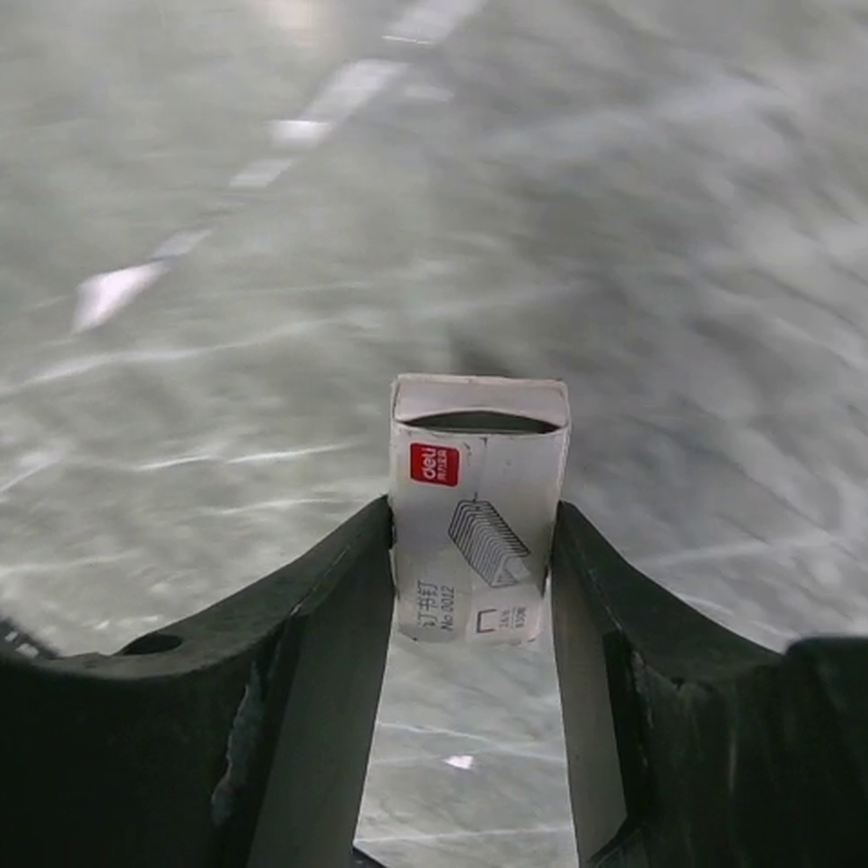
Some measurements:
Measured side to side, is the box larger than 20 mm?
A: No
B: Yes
B
